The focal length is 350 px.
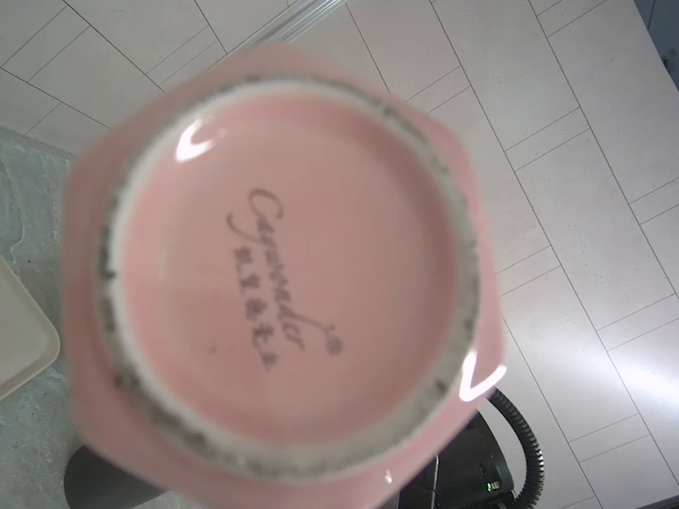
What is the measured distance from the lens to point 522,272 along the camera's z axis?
2.292 feet

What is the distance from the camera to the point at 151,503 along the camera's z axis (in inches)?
14.92

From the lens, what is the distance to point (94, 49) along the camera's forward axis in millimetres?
469

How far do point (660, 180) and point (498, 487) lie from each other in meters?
0.710

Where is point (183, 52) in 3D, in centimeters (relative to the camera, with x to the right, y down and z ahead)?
(-26.3, -31.4, 57.0)

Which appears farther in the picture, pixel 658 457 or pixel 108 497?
pixel 658 457

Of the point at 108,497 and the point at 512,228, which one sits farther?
the point at 512,228

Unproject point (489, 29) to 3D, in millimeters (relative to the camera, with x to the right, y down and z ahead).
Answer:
(260, -372, 694)

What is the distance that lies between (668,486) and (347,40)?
0.988 m

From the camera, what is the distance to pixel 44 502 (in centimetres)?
27.3

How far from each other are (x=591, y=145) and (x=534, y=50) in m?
0.188

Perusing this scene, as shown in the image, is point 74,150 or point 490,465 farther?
point 74,150

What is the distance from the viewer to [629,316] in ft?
2.313

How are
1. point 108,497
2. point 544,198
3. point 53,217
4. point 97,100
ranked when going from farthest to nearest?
point 544,198, point 97,100, point 53,217, point 108,497

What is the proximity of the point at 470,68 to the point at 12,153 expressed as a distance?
761 mm

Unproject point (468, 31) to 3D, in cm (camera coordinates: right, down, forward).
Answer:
(22.4, -37.2, 69.2)

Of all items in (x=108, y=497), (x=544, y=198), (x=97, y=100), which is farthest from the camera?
(x=544, y=198)

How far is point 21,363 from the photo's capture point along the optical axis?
0.313 meters

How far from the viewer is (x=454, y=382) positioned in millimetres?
66

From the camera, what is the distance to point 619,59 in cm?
70.2

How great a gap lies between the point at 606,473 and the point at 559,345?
0.817 ft

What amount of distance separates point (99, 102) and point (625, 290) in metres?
0.975

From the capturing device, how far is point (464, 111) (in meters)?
0.694
